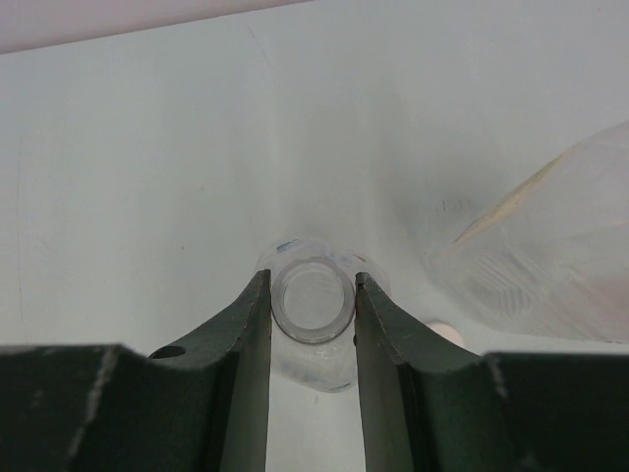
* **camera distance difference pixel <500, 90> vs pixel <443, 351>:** 28.3 cm.
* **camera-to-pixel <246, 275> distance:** 33.9 cm.
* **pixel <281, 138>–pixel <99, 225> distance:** 18.9 cm.
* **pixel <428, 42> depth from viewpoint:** 37.3 cm.
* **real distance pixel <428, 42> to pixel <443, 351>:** 37.6 cm.
